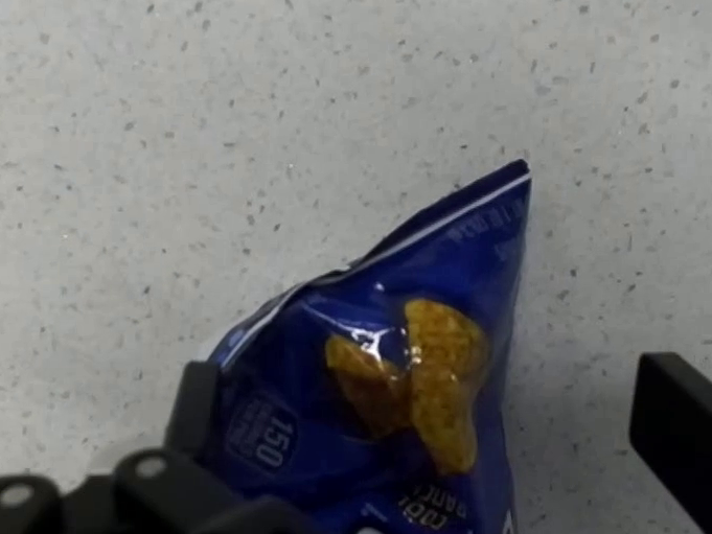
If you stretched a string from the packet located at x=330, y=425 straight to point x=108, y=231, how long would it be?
about 9.9cm

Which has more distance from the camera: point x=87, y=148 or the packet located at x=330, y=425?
point x=87, y=148

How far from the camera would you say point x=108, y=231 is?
about 22.8cm

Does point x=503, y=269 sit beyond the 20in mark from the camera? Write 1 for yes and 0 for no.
0

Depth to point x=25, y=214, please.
about 22.6cm

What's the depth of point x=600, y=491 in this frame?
about 25.2cm

